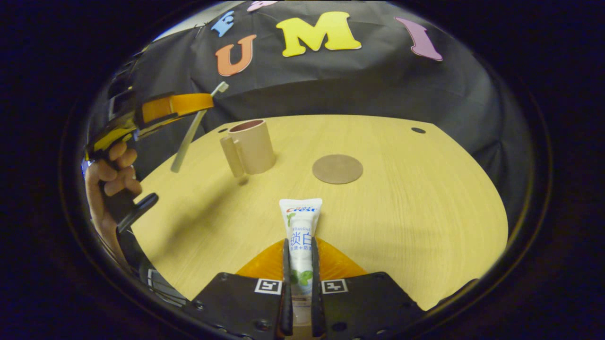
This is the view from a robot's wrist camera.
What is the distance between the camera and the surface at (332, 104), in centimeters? 60
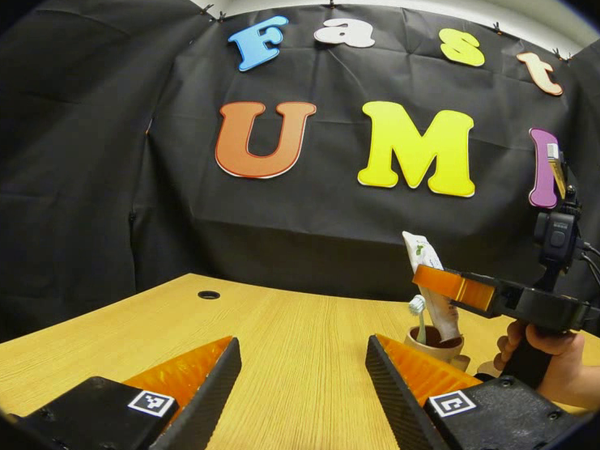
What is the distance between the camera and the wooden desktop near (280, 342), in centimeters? 36
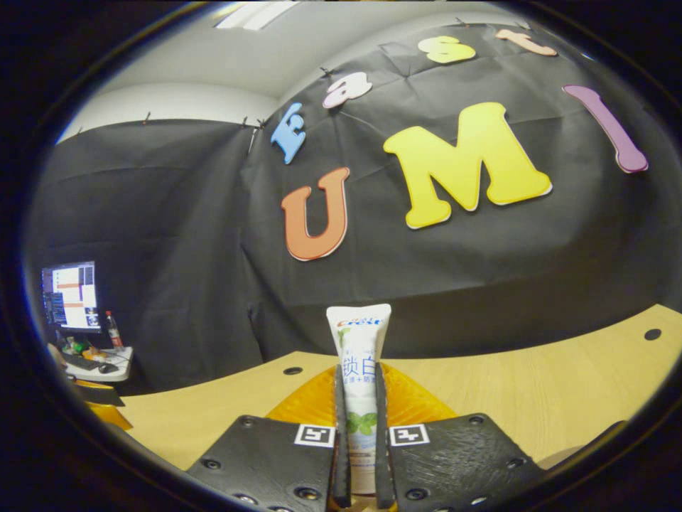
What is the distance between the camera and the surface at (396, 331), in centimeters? 54
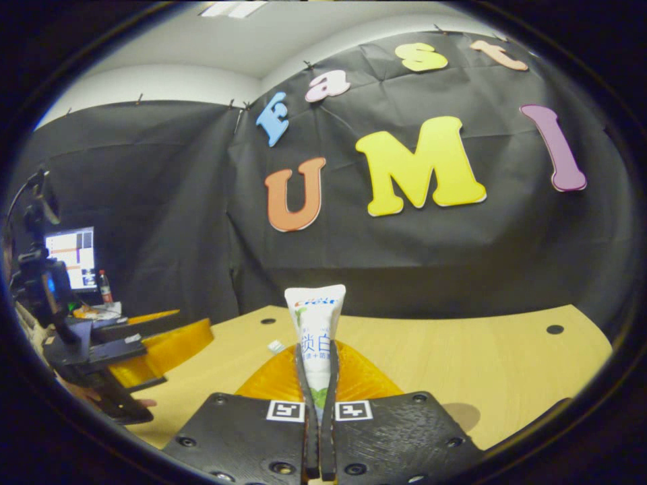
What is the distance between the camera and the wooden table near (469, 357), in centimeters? 30
